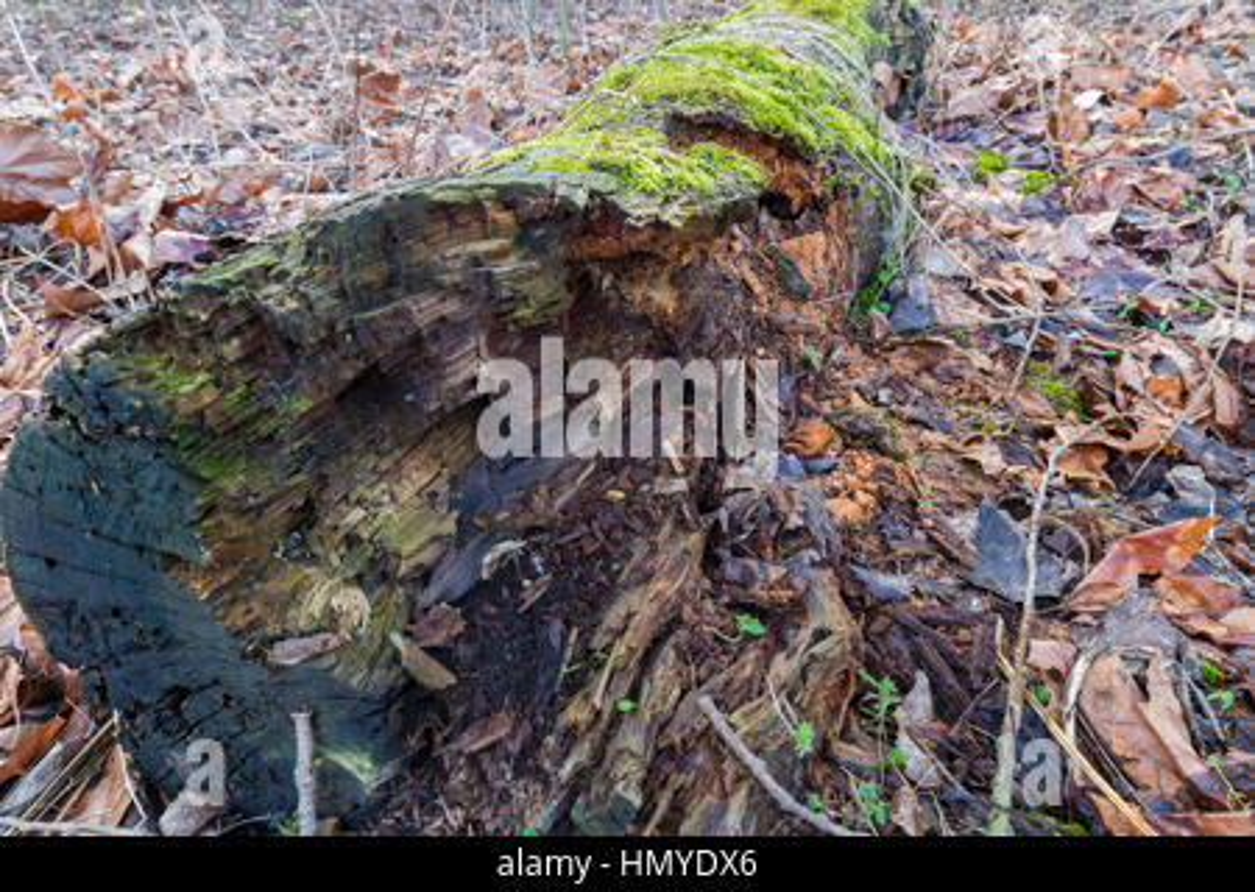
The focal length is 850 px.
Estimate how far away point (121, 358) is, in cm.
44.5
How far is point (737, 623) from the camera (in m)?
0.59
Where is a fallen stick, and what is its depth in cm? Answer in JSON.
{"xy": [765, 776], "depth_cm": 51.3}
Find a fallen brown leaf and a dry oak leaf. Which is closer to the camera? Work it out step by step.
Fallen brown leaf: at (1139, 561), depth ≈ 67.9 cm
Dry oak leaf: at (1147, 728), depth ≈ 57.6 cm
Comparison: 57.6 < 67.9
Answer: dry oak leaf
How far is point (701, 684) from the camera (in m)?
0.55
